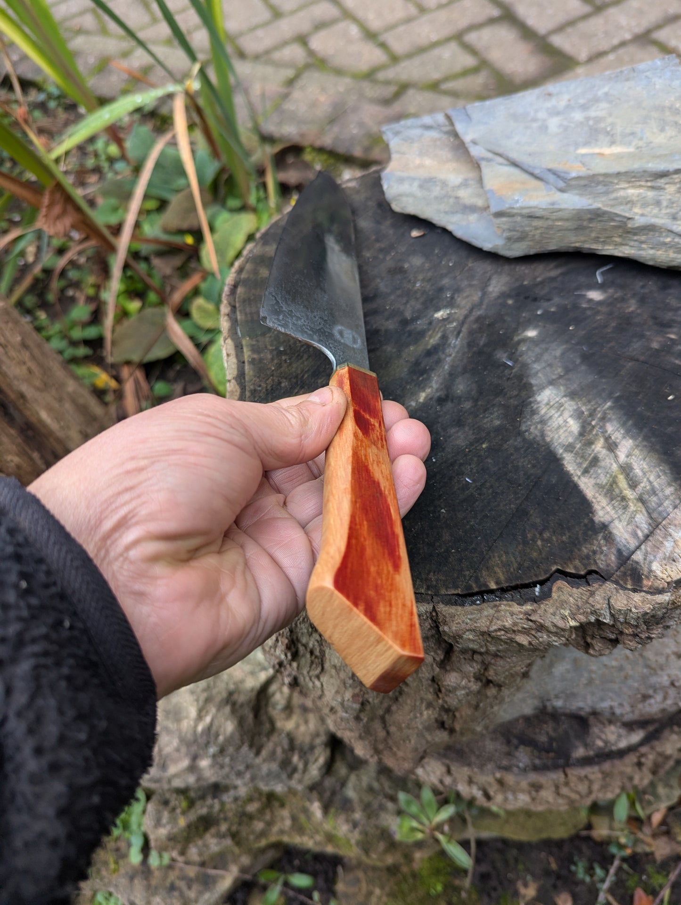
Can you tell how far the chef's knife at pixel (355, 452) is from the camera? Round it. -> About 0.33 m
